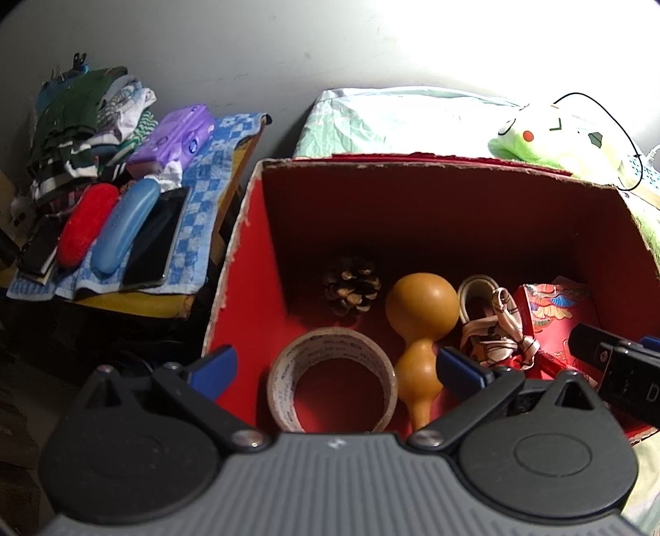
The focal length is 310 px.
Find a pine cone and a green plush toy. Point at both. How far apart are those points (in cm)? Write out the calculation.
Pine cone: pixel (351, 285), depth ≈ 25.2 cm
Green plush toy: pixel (541, 135), depth ≈ 32.9 cm
Offset across the image ≈ 34.1 cm
Depth offset = 32.9 − 25.2 = 7.7 cm
Straight-line distance = √(offset across the image² + depth offset²) = √(34.1² + 7.7²) = 35.0 cm
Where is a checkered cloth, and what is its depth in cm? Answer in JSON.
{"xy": [207, 174], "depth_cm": 41.9}
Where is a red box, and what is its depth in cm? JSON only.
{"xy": [450, 218], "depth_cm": 23.2}
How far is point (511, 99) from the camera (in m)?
0.49
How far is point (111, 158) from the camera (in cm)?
41.9
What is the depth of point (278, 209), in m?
0.23
